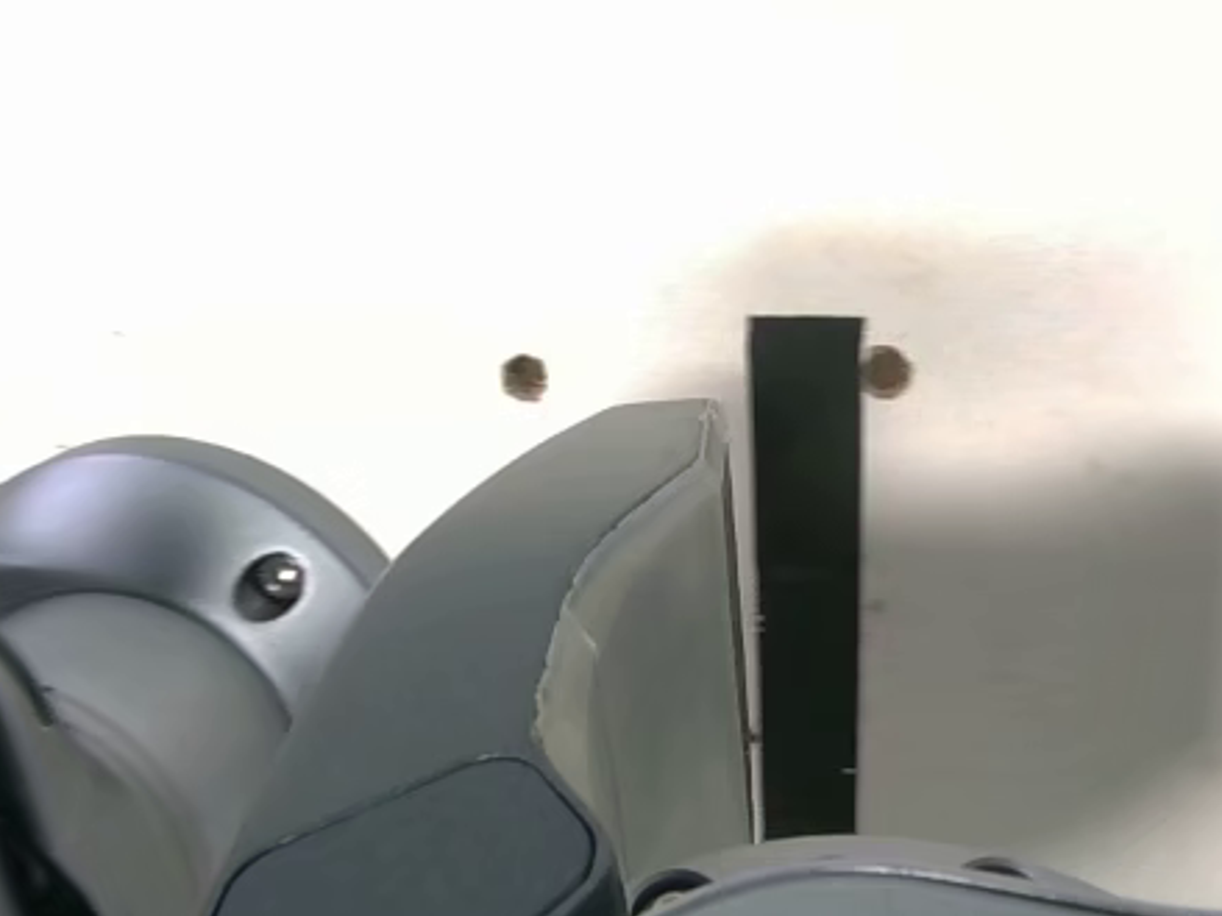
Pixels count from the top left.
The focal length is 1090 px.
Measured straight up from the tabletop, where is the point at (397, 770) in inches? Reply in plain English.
Its height is 5.0 inches.
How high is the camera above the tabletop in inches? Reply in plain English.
The camera is at 7.3 inches.
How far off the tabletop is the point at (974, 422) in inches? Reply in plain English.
Its height is 0.0 inches.
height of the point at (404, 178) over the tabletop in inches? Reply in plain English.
Its height is 0.0 inches.
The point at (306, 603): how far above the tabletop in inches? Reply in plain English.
Its height is 0.6 inches.
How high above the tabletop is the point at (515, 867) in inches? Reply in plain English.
It's 5.3 inches up.
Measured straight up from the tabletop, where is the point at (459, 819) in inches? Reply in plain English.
Its height is 5.2 inches.
